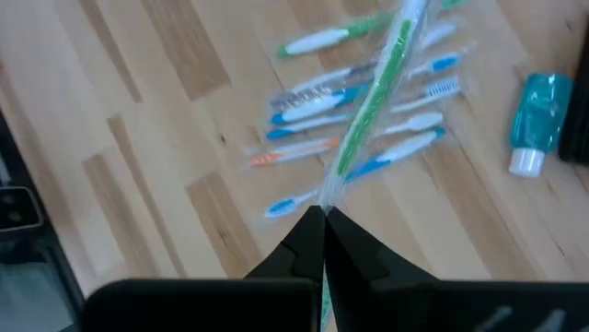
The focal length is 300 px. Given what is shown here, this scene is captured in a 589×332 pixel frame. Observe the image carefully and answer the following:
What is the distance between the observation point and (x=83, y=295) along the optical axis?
30.0 centimetres

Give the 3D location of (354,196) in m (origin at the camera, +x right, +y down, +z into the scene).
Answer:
(0.057, 0.028, 0.285)

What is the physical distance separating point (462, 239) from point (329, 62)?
0.209 meters

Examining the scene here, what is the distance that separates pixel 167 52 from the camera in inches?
12.11

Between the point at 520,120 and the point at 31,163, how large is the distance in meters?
0.484

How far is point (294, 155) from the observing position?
290mm

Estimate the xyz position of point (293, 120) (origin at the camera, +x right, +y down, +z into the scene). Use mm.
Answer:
(-2, -44, 285)

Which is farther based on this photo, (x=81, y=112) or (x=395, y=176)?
(x=81, y=112)

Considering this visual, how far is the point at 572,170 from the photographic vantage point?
0.272 meters

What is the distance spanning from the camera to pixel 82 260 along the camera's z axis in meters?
0.302

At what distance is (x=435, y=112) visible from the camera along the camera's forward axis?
0.275 m

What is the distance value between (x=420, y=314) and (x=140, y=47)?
1.162ft

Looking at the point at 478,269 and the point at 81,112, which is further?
the point at 81,112

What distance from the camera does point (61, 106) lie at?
0.313 m

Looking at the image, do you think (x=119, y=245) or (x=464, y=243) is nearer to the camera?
(x=464, y=243)

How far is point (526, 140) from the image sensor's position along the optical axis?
10.29 inches

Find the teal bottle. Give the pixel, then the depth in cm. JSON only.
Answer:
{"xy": [537, 124], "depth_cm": 26.3}

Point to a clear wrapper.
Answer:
(374, 88)

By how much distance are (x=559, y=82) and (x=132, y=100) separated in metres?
0.404
